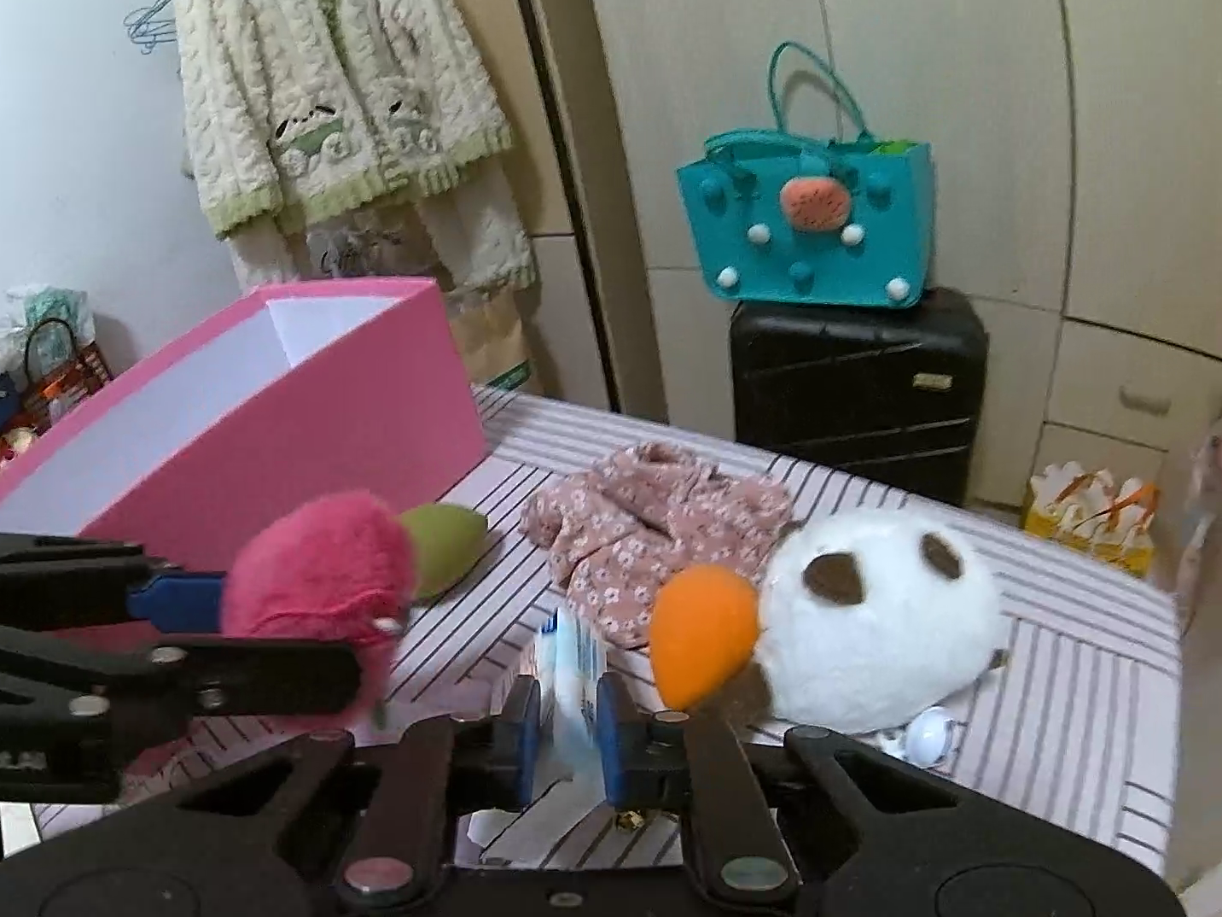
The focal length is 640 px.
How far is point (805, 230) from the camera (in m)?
0.67
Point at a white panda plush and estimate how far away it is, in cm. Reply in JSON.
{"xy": [880, 612], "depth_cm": 16.5}
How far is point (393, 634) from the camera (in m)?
0.15
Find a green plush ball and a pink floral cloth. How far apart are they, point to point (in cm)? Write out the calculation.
Green plush ball: pixel (448, 535), depth: about 27.6 cm
Pink floral cloth: pixel (652, 512), depth: about 26.0 cm
Gap across the image: about 8.7 cm
Depth gap = 27.6 - 26.0 = 1.6 cm
Straight-line distance = sqrt(gap across the image^2 + depth gap^2) = sqrt(8.7^2 + 1.6^2) = 8.8 cm
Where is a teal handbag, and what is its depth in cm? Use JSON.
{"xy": [794, 219], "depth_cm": 64.0}
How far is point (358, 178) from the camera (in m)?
0.85
